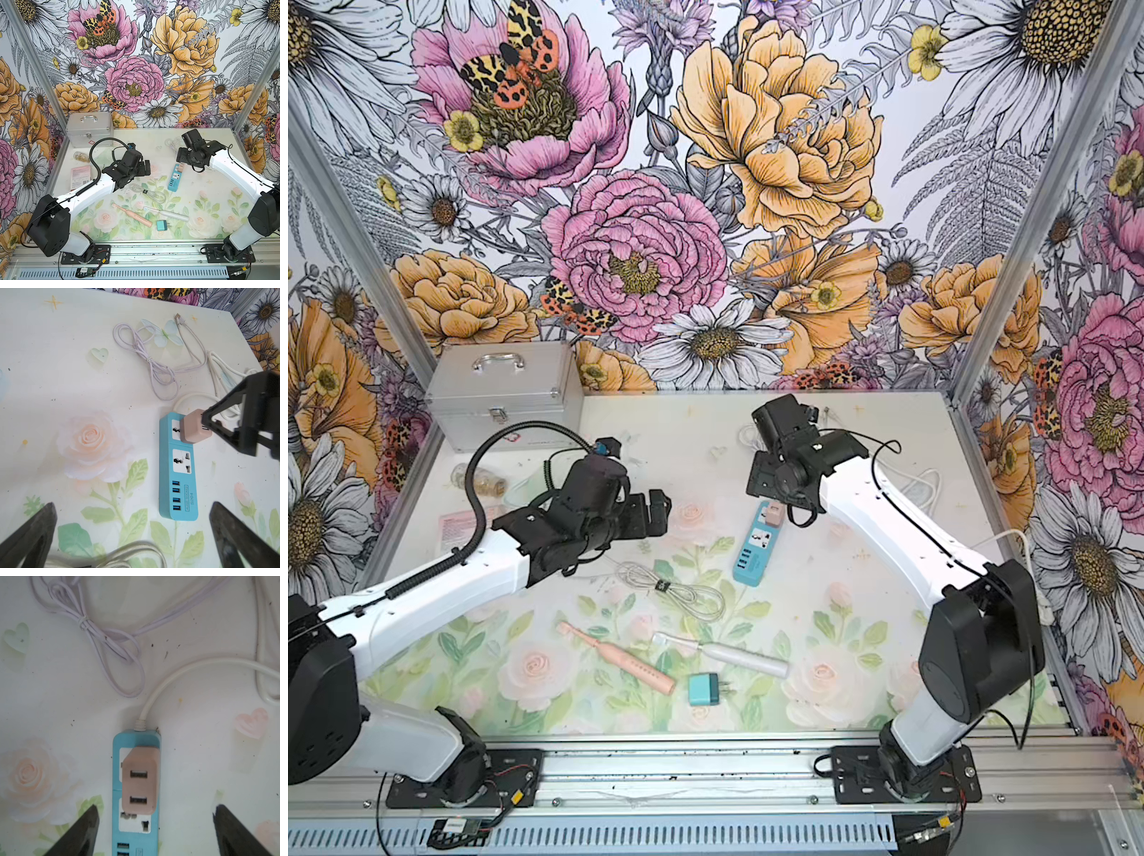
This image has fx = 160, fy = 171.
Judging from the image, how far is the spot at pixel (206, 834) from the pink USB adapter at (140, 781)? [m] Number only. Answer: 0.137
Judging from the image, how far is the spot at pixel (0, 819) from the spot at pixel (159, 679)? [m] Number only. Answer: 0.274
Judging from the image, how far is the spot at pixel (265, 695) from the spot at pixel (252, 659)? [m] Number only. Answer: 0.040
